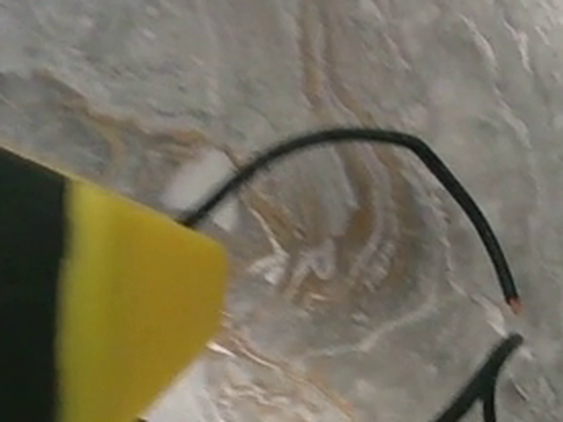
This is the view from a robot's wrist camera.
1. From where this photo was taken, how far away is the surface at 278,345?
Roughly 0.178 m.
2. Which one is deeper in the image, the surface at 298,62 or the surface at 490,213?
The surface at 298,62.
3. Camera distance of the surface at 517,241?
Roughly 0.162 m.
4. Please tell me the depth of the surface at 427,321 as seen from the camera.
Roughly 0.165 m.
